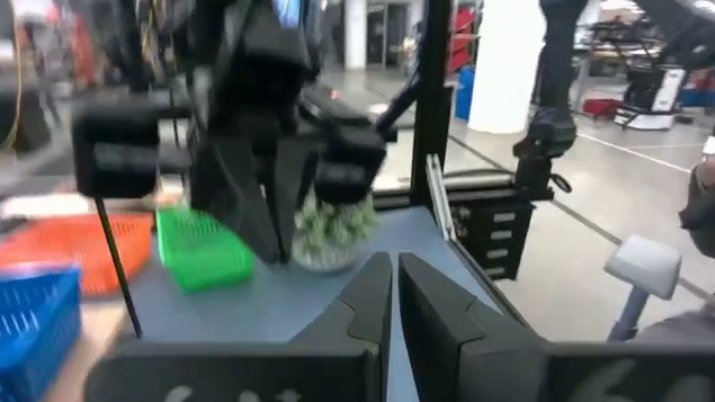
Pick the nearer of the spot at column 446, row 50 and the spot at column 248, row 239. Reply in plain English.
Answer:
Out of the spot at column 446, row 50 and the spot at column 248, row 239, closest to the camera is the spot at column 248, row 239.
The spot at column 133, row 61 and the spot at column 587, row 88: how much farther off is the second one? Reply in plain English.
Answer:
The spot at column 587, row 88 is farther from the camera than the spot at column 133, row 61 by 140.8 inches.
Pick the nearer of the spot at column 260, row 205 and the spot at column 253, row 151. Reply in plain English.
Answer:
Comparing the spot at column 260, row 205 and the spot at column 253, row 151, the smaller distance from the camera belongs to the spot at column 260, row 205.
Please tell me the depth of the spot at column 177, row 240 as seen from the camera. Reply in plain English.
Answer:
The estimated depth of the spot at column 177, row 240 from the camera is 21.4 inches.
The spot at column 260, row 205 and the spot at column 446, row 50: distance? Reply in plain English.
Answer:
Taking depth into account, the spot at column 260, row 205 and the spot at column 446, row 50 are 19.6 inches apart.
